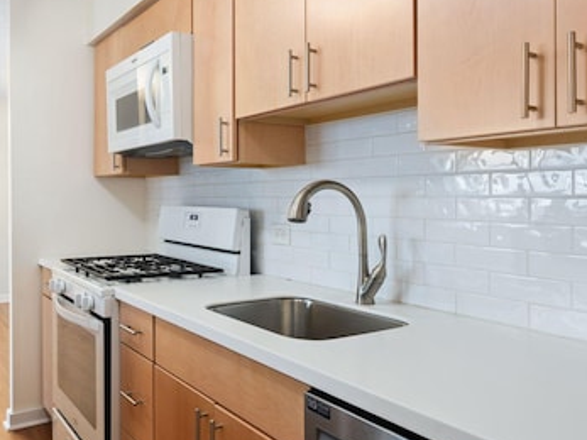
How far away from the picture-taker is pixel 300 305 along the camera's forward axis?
1.82 meters

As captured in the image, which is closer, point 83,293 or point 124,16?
point 83,293

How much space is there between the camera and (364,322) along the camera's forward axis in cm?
164

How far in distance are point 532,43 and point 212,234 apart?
1575mm

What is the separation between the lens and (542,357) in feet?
3.93

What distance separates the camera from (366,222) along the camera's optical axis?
1.80m

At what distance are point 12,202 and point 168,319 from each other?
169 centimetres

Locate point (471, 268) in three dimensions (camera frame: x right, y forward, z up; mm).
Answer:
(462, 1564, -126)

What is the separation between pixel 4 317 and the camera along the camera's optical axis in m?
5.35

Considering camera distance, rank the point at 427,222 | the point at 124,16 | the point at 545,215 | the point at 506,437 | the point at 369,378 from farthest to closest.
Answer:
the point at 124,16, the point at 427,222, the point at 545,215, the point at 369,378, the point at 506,437

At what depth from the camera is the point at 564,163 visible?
4.46ft

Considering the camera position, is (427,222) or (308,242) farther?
(308,242)

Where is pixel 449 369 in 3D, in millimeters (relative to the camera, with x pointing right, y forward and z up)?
(284, 1101, -279)

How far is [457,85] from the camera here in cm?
122

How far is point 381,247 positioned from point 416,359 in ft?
1.89

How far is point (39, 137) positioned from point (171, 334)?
5.96 ft

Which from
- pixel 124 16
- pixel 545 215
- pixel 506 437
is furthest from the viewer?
pixel 124 16

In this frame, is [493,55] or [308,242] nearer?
[493,55]

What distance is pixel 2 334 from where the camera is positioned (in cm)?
469

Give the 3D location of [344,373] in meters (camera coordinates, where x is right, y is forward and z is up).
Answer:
(0.09, 1.05, -0.28)

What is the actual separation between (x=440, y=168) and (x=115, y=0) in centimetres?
192

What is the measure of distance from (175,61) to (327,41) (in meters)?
0.83

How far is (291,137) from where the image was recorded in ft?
6.75
